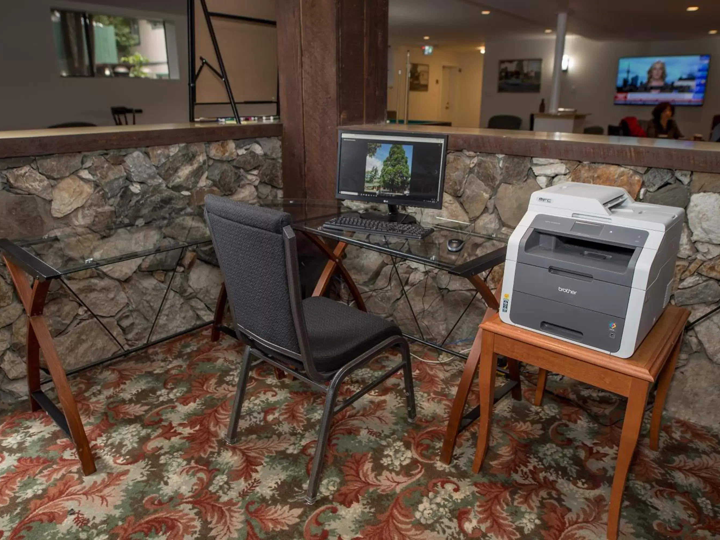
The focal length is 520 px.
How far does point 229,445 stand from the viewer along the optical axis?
2010mm

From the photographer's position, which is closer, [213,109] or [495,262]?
[495,262]

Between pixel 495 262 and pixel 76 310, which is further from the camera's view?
pixel 76 310

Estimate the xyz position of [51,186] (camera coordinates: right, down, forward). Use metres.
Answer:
(-1.34, -0.36, 2.22)

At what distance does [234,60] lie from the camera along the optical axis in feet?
9.70

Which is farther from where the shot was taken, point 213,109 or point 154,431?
point 213,109

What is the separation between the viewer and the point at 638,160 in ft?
6.54

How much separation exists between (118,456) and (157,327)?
3.06 feet

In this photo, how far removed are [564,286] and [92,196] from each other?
80.8 inches

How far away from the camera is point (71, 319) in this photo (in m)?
2.42

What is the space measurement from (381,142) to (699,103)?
31.1 ft

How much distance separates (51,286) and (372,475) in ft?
5.44

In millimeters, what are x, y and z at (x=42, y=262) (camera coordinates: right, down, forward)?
(-1157, -28, 1852)

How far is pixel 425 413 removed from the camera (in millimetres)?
2242

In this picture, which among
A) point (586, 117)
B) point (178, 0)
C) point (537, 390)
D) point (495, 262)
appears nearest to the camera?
point (495, 262)

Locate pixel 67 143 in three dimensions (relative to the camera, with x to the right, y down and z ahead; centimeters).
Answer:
(-126, -55, 220)

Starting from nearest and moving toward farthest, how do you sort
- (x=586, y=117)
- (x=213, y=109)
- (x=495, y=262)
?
(x=495, y=262), (x=213, y=109), (x=586, y=117)

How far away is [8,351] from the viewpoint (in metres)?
2.23

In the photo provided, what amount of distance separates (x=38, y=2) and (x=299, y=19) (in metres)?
4.75

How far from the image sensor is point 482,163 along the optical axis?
244cm

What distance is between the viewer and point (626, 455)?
5.07 ft

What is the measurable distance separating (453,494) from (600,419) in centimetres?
82

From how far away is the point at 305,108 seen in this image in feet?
9.47
